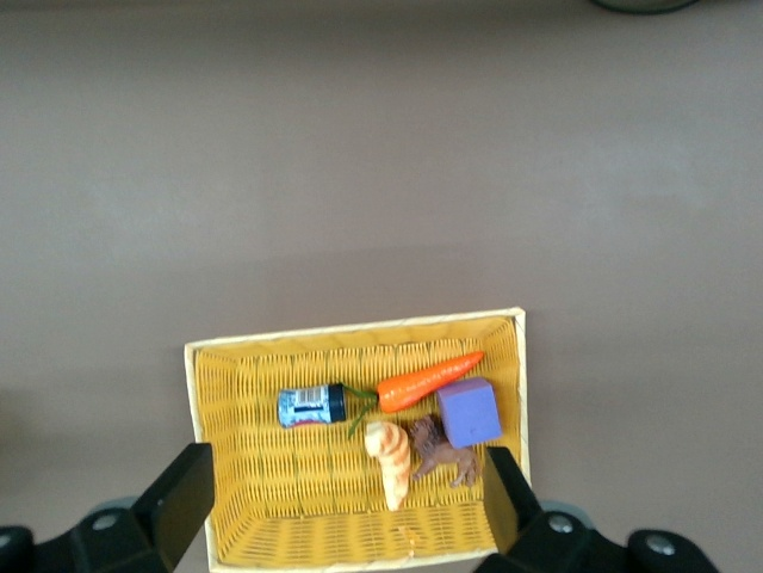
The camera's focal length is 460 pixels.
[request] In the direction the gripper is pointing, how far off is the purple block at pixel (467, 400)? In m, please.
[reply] 0.356 m.
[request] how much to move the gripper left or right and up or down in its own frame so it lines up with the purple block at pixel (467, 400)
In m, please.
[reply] 0.110 m to the right; 0.111 m down.
